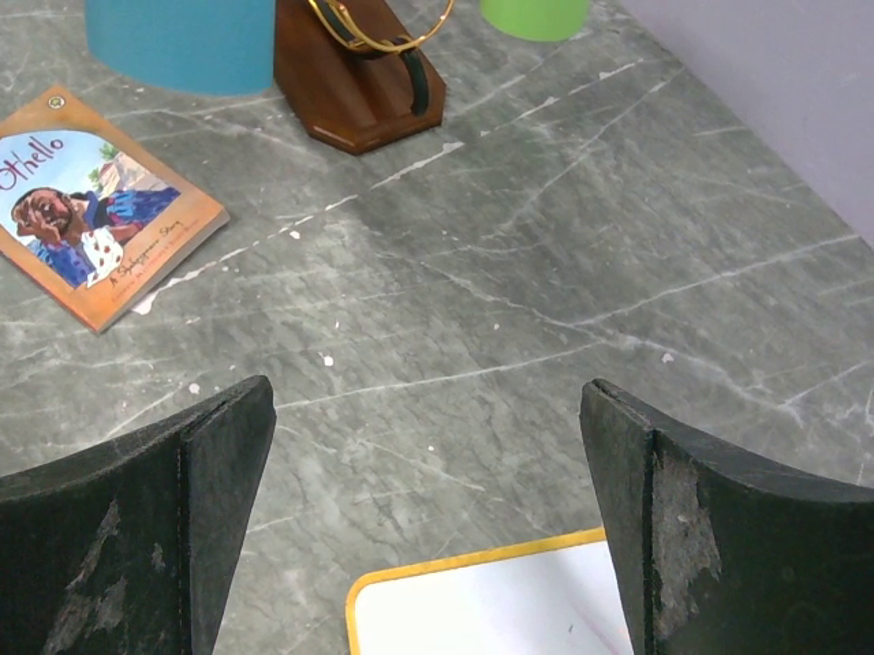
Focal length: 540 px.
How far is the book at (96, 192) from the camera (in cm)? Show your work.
Physical size ≈ 13.2 cm
Endpoints: (28, 275), (137, 144)
Size in the image = sqrt((137 - 28)^2 + (275 - 144)^2) = 170 px
Distance = focal length * physical size / size in the image = 540 * 13.2 / 170 = 41.9 cm
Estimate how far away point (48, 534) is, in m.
0.062
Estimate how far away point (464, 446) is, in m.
0.383
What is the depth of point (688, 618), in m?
0.087
